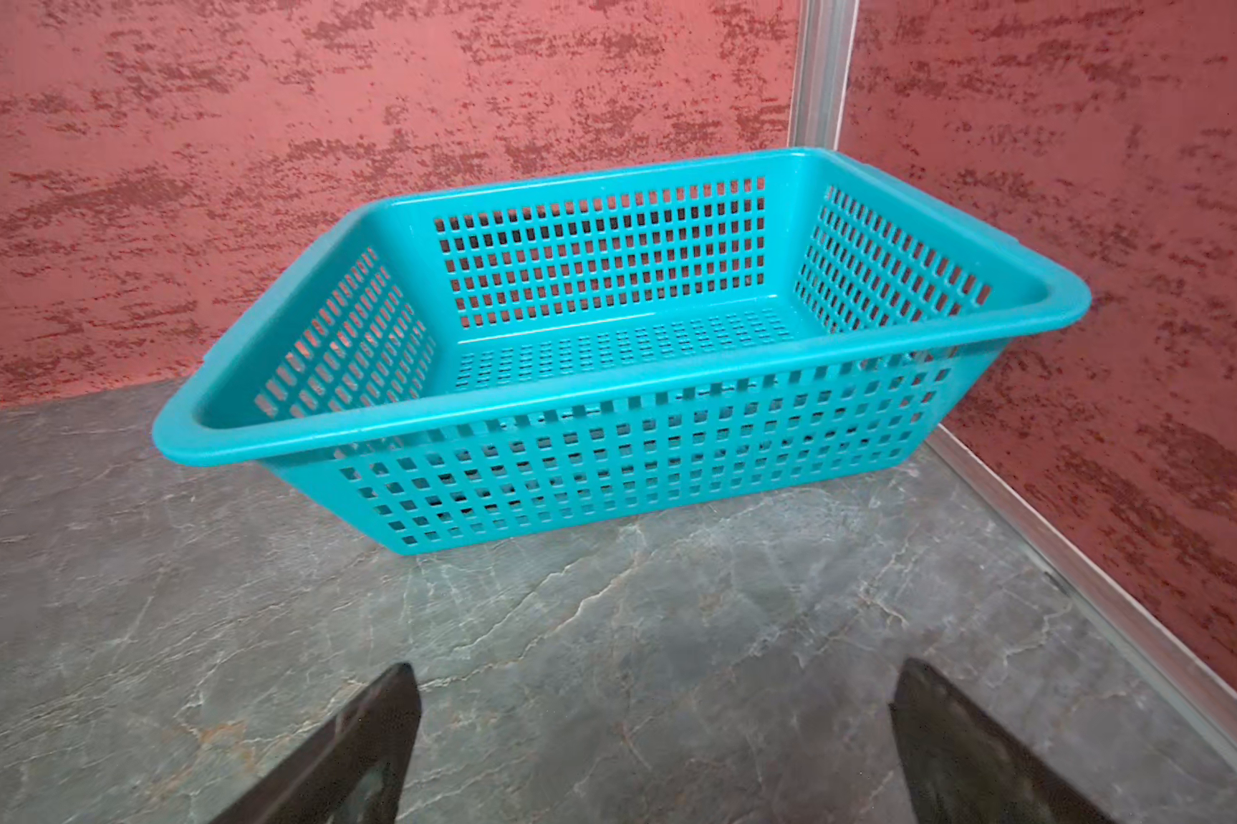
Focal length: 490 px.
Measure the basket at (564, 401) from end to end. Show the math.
True span ≈ 34.6 cm
Endpoints: (154, 422), (1046, 259)
Span in pixels = √((1046 − 154)² + (422 − 259)²) = 907 px
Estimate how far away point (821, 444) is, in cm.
22.7
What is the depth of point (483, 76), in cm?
35.5
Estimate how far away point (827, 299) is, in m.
0.345
